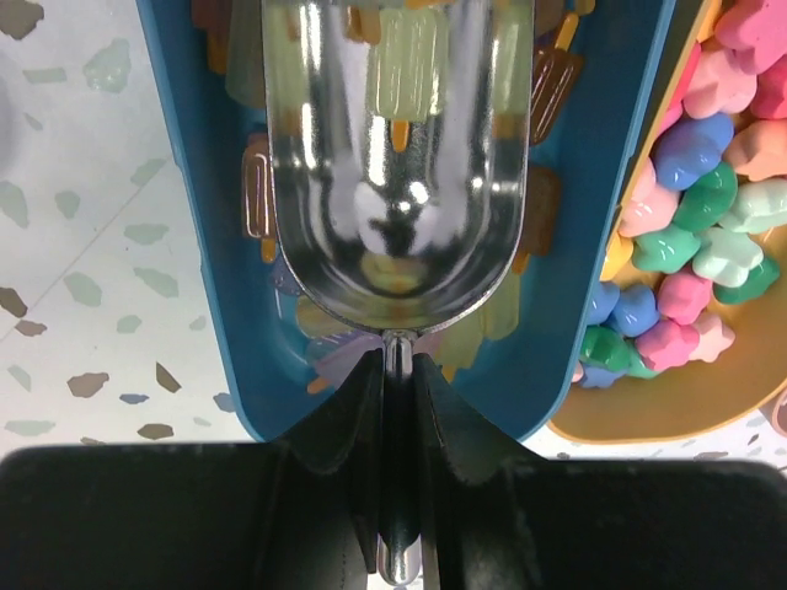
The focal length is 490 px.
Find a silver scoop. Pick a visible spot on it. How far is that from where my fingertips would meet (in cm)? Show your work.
Where the fingertips would meet: pixel (398, 360), depth ≈ 14.9 cm
Silver scoop: pixel (400, 105), depth ≈ 11.4 cm
Forward = object depth - fingertip depth = 11.4 - 14.9 = -3.5 cm
Right of the fingertips ≈ 0.1 cm
Down from the fingertips ≈ -6.5 cm
Total distance = √(forward² + right² + down²) = √((-3.5)² + 0.1² + (-6.5)²) = 7.4 cm
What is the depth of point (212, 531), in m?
0.031
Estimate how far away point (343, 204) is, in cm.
12.0
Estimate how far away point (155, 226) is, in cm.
16.2
